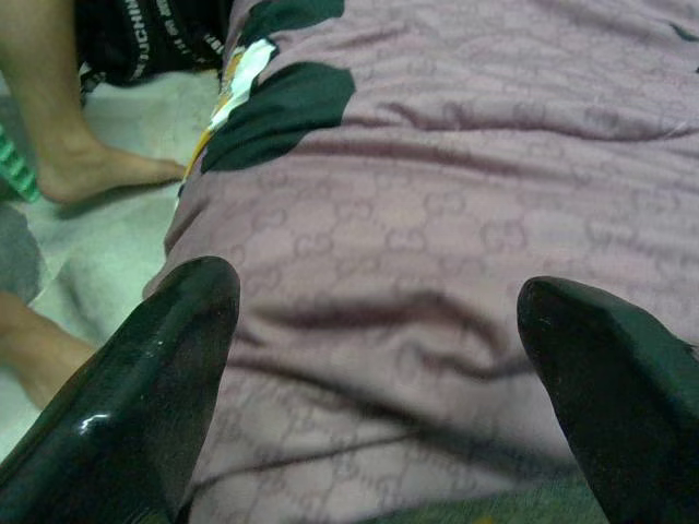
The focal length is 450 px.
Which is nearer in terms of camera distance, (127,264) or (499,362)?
(499,362)

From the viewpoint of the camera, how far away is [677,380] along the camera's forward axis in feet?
0.198

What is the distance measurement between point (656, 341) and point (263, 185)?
163 millimetres

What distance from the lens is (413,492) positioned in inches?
5.26

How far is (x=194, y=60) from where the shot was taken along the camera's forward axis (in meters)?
1.015

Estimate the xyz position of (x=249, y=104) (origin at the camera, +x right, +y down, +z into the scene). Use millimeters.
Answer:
(-60, -93, 261)

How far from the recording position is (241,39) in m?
0.363

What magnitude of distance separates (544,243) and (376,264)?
6.6cm

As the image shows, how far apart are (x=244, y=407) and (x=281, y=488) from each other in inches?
1.05

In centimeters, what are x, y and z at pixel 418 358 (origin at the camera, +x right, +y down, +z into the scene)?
(2.0, 2.9, 13.2)

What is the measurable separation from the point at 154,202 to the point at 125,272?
6.24 inches

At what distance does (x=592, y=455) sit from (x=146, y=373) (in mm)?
73

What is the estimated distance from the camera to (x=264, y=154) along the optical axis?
0.226 metres

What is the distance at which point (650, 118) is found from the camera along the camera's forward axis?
226 mm

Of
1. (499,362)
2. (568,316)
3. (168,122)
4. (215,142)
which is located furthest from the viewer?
(168,122)

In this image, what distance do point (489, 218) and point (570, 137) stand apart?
0.289 feet

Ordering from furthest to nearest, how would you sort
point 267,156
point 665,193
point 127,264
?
1. point 127,264
2. point 267,156
3. point 665,193

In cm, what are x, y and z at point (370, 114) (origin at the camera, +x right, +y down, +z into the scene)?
(0.9, -7.3, 21.8)

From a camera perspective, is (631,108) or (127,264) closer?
(631,108)

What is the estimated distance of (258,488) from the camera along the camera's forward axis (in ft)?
0.449

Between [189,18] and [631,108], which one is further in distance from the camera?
[189,18]

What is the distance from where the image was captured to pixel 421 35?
0.304 metres

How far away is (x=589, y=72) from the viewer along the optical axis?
0.893 feet
